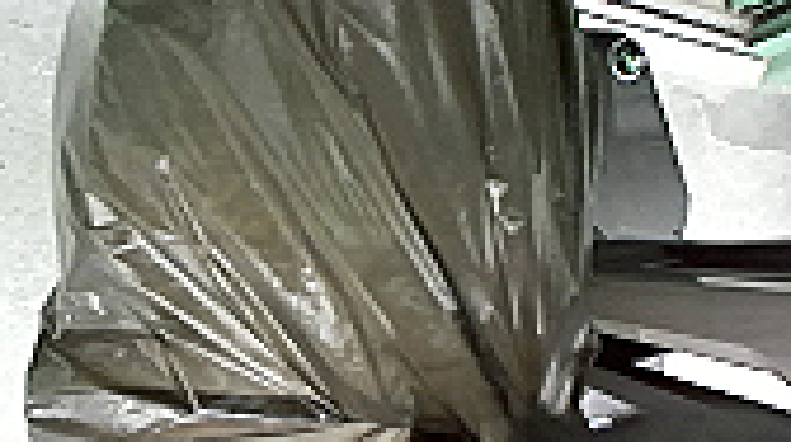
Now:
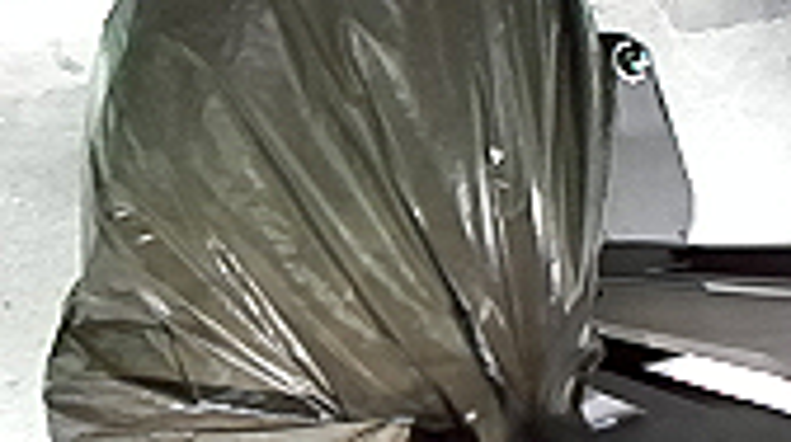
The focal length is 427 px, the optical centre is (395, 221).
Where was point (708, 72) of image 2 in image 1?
[735, 185]
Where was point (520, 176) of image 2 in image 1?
moved
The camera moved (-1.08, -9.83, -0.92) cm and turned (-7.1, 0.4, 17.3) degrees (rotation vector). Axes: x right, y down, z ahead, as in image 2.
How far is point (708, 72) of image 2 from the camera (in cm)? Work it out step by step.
Same point in image 1: (735, 185)
Lens distortion: small
With the camera's turn undone = (735, 185) rotated by (7.1, -0.4, -17.3) degrees = (707, 29)
Parallax in y = 29 - 72 = -43 px
Pixels from centre = 29 - 221 = -192 px
Depth = (focal length * move down - pixels from centre * move ahead) / parallax = (427 * (-9.83) - (-192) * (-0.92)) / (-43) = (-4197.41 - 176.64) / (-43) = -4374.05 / (-43) = 101.7 cm
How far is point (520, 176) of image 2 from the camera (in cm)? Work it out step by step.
Same point in image 1: it moved, so can't triangulate
Depth ~ 13.9 cm
